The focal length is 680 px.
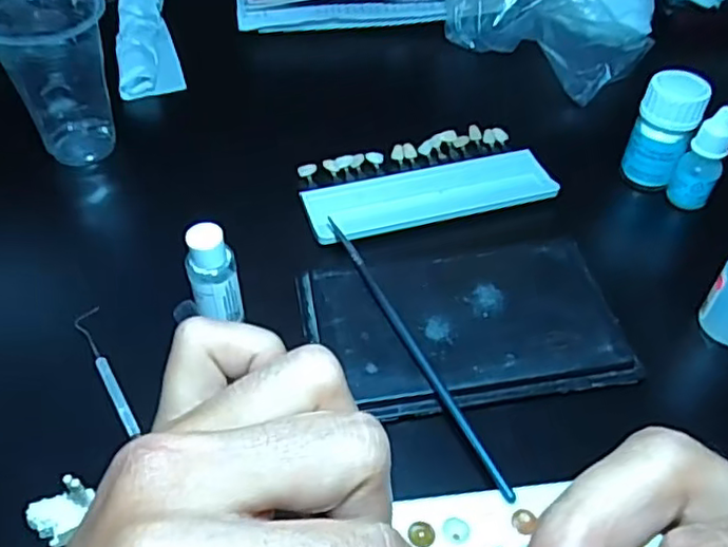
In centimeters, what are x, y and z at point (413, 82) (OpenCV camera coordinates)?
(3.8, -14.7, 52.1)

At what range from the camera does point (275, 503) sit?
0.512 feet

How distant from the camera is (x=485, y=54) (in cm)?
52.2

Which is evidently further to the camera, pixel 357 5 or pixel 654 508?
pixel 357 5

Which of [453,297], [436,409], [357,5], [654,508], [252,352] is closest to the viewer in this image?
[654,508]

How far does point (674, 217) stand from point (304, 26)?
1.012 feet

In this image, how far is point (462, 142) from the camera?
1.451ft

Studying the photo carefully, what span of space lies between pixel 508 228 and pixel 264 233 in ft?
0.648

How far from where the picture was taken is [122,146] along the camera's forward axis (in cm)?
48.3

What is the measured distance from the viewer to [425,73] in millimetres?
523

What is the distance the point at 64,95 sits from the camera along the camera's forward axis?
39.2 cm

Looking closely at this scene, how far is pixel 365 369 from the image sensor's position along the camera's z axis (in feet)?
1.026

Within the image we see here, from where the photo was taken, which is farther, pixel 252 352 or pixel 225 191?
pixel 225 191

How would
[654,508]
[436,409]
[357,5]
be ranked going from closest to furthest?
1. [654,508]
2. [436,409]
3. [357,5]

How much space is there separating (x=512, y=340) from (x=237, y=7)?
364 millimetres

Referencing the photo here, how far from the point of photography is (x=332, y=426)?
16.2 centimetres

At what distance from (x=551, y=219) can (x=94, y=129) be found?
29.7cm

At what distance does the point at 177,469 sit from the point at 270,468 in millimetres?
20

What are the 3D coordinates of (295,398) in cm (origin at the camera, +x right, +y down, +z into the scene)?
(-1.7, 3.2, 17.1)

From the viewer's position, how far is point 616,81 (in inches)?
18.88

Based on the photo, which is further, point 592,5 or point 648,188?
point 592,5

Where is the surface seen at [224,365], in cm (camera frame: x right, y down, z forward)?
(-3.9, 2.6, 18.8)

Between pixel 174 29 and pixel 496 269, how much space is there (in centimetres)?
33.3
